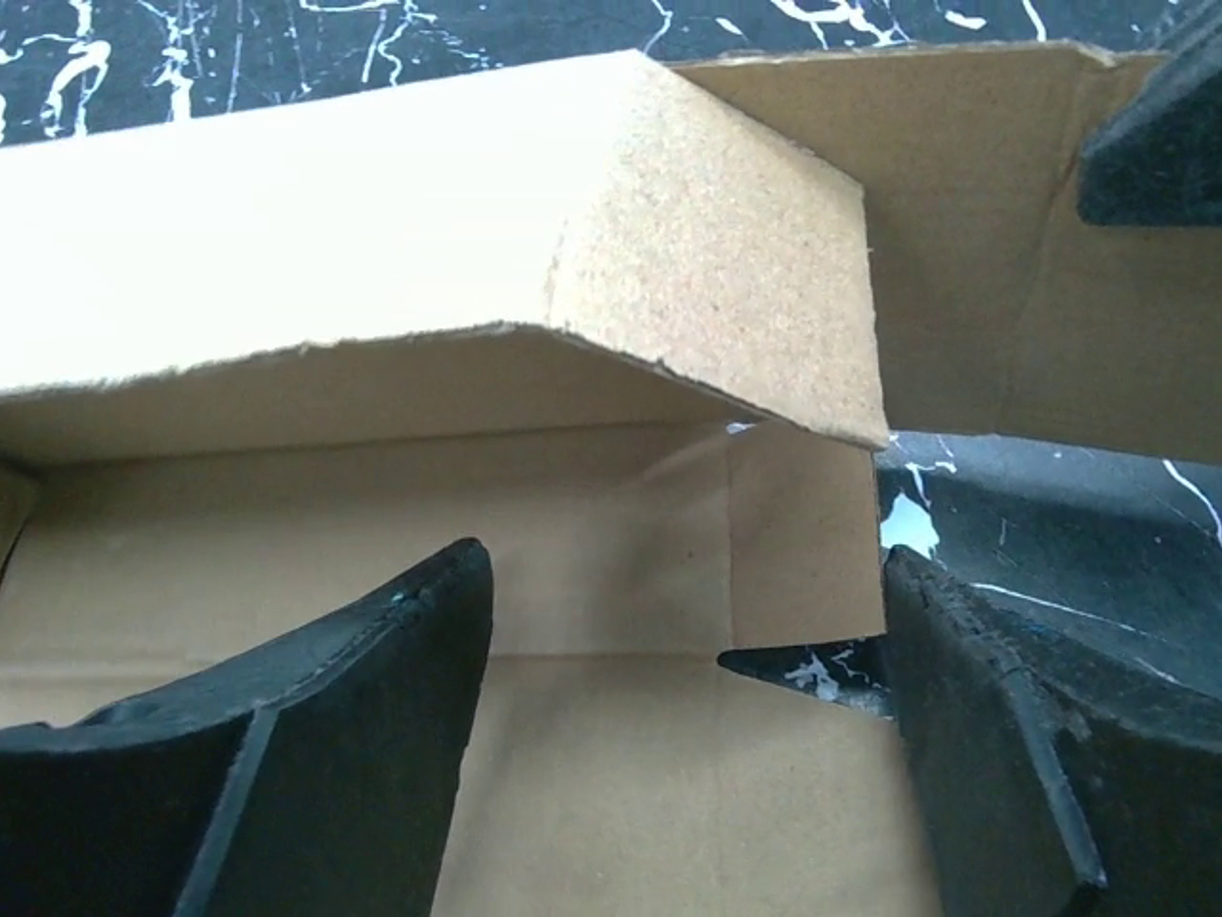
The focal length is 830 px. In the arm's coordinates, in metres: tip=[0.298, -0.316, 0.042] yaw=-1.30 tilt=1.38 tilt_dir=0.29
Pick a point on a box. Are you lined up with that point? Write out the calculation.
Box: at (403, 319)
Spot straight below the gripper: (682, 564)
Error right in the image: about -0.015 m
Error up in the image: about -0.006 m (measured parallel to the ground, though from here the point appears above the landing spot)
Image right, in the arm's axes = (cos(yaw), sin(yaw)) = (cos(-1.30), sin(-1.30)) = (0.267, -0.964)
Image up, in the arm's axes = (-sin(yaw), cos(yaw)) = (0.964, 0.267)
Move = error right * image right + error up * image up = -0.015 * (0.267, -0.964) + (-0.006) * (0.964, 0.267) = (-0.010, 0.013) m
Target = tip + move = (0.298, -0.316) + (-0.010, 0.013) = (0.288, -0.303) m
Distance to move = sqrt((-0.010)^2 + 0.013^2) = 0.016 m
Lined up (within 0.02 m)? 0.016 < 0.02, so yes
